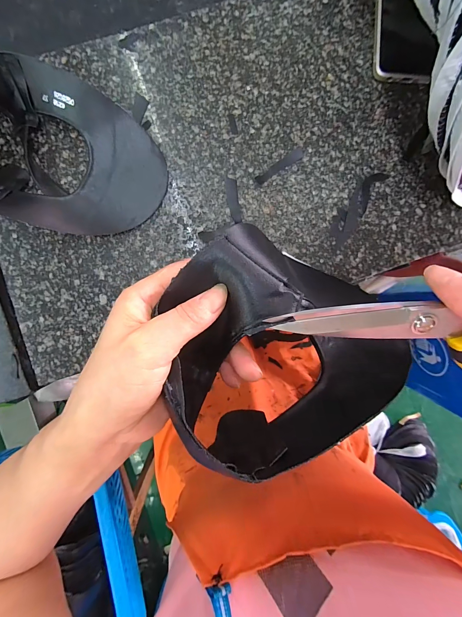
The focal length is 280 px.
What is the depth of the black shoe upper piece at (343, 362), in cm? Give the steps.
Edge pixels: (180, 438), (375, 297)
Actual size ≈ 17.9 cm
Apparent size = √((375 - 180)² + (438 - 297)²) = 241 px
Depth = focal length × actual size / apparent size = 280 × 17.9 / 241 = 20.8 cm
